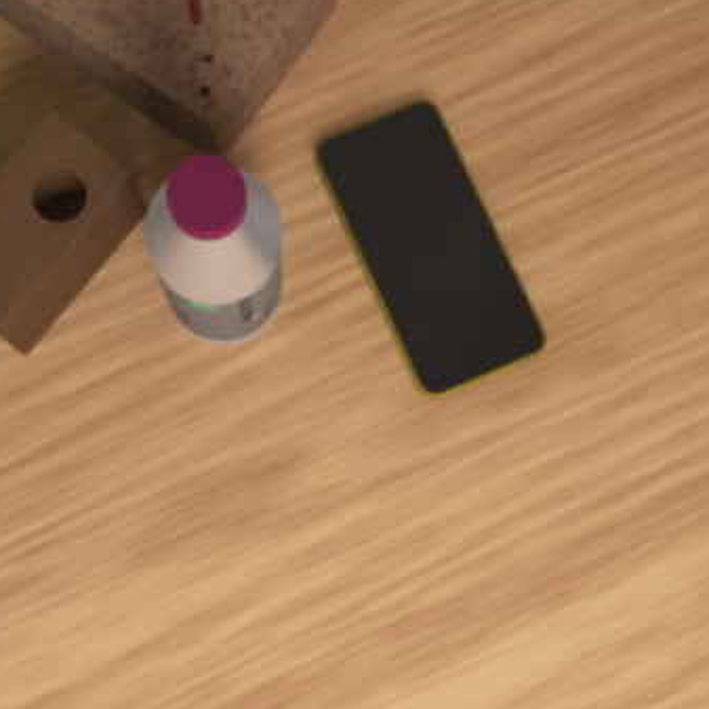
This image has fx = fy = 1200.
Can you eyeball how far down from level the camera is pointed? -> 79 degrees
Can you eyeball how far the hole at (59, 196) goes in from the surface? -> 0.029 meters
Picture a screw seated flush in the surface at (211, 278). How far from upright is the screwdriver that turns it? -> 64 degrees
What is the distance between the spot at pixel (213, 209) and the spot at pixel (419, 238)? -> 0.182 meters
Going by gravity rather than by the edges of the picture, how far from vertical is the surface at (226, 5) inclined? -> 90 degrees
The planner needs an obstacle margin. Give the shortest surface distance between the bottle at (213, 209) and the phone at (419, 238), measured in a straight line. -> 0.039 meters
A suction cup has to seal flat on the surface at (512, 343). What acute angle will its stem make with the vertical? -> 0 degrees
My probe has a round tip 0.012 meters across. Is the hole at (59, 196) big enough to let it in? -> yes
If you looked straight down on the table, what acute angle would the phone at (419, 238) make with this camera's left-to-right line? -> 66 degrees
